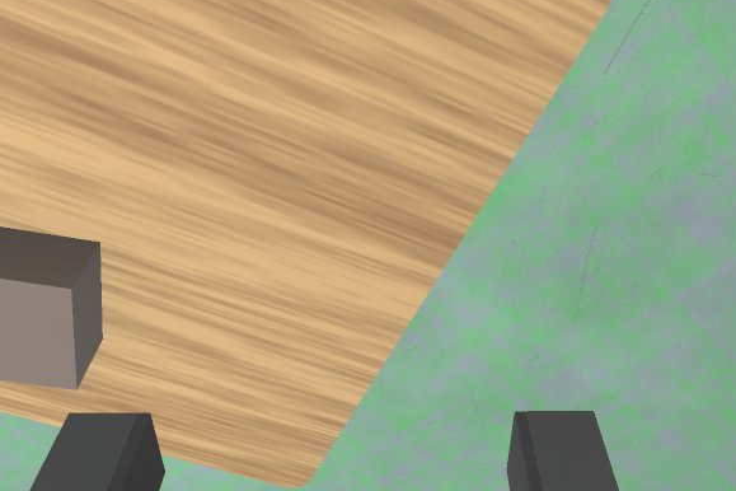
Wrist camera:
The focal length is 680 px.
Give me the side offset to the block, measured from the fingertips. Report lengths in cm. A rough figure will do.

Left: 8 centimetres

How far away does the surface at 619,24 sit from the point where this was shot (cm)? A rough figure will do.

17 centimetres

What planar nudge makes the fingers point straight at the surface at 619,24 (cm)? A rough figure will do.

Right: 7 centimetres; up: 5 centimetres

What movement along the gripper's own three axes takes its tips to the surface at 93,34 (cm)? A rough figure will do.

Left: 6 centimetres; up: 5 centimetres; forward: 8 centimetres

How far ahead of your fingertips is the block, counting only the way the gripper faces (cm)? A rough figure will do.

6 centimetres

